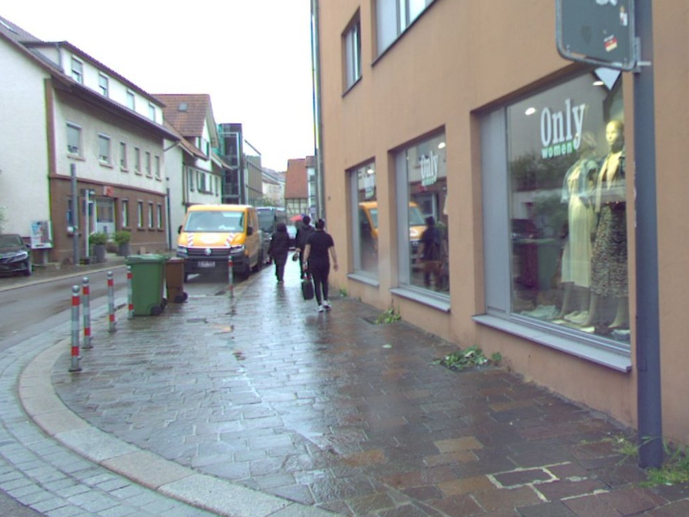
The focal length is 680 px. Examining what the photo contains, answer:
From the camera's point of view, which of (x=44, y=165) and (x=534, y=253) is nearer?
(x=534, y=253)

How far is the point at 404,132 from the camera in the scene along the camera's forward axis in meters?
10.1

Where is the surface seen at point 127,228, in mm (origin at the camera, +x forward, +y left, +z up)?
(36853, 10858, 1499)

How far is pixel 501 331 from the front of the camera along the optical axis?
22.3 feet

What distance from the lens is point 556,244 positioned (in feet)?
23.7

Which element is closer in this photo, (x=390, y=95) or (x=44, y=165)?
(x=390, y=95)

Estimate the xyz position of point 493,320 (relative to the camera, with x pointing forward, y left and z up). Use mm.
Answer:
(7252, -1610, -652)

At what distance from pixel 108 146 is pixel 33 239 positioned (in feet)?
25.9

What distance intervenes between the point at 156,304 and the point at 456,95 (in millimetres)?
7682

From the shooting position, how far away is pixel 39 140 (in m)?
28.3

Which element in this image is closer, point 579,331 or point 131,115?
point 579,331

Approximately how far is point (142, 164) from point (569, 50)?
38.2 m

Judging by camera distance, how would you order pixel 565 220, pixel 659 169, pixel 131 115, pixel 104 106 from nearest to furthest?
1. pixel 659 169
2. pixel 565 220
3. pixel 104 106
4. pixel 131 115

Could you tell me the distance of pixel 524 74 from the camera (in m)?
5.99

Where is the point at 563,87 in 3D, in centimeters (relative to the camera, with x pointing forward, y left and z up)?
(563, -188, 142)

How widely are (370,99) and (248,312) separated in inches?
189

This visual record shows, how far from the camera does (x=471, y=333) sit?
7.59m

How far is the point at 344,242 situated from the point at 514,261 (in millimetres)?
8620

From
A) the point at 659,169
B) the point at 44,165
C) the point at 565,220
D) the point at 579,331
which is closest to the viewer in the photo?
the point at 659,169

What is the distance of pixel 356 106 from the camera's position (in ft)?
43.8

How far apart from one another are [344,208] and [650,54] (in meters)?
11.6

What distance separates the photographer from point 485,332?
7.23m

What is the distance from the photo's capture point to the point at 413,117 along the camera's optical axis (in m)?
9.57
